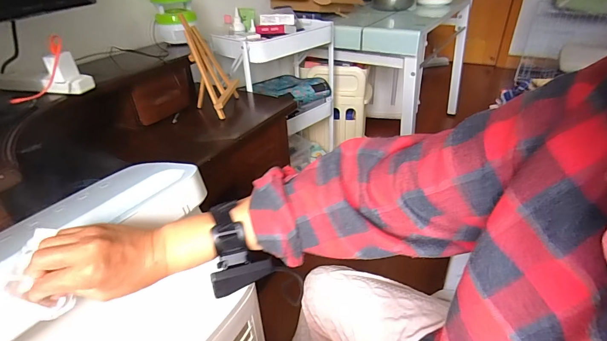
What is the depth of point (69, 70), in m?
0.696
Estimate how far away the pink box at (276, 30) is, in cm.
125.9
